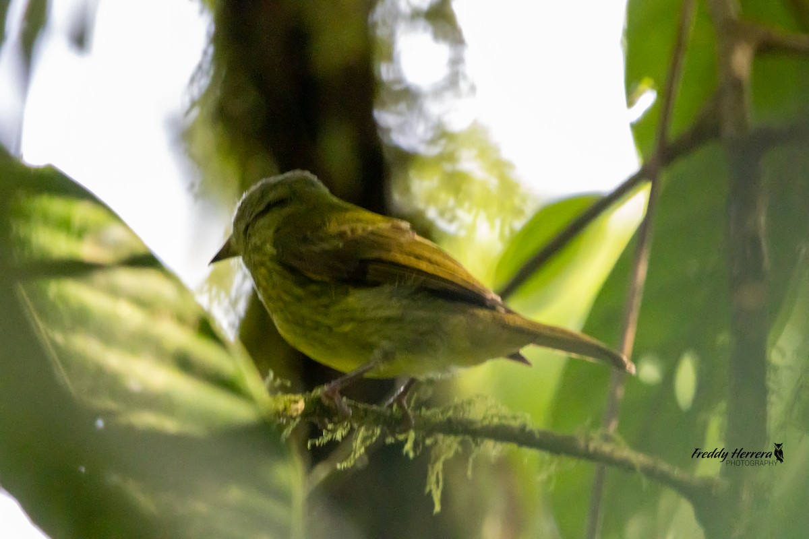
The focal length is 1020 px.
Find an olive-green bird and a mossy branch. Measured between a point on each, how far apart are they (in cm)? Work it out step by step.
Olive-green bird: at (376, 290), depth ≈ 29.6 cm
Mossy branch: at (503, 436), depth ≈ 28.3 cm
Offset across the image ≈ 5.3 cm
Depth offset = 29.6 - 28.3 = 1.3 cm
Total distance = sqrt(offset across the image^2 + depth offset^2) = sqrt(5.3^2 + 1.3^2) = 5.5 cm
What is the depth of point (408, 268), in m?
0.293
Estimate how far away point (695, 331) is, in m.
0.299
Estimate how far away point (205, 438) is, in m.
0.250
